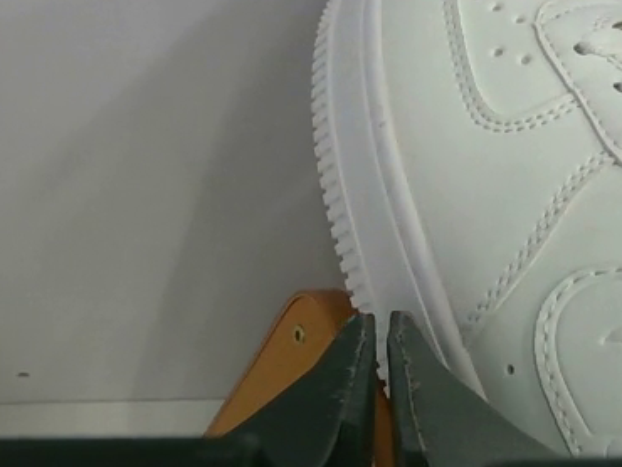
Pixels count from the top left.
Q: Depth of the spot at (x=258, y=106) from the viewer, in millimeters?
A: approximately 264 millimeters
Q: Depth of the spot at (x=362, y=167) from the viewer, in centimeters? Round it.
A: approximately 16 centimeters
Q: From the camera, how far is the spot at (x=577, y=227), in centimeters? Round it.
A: approximately 13 centimeters
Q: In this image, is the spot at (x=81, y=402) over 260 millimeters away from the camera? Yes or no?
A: yes
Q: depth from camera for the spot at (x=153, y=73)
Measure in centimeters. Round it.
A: approximately 24 centimeters
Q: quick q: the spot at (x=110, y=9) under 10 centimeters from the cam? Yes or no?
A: no
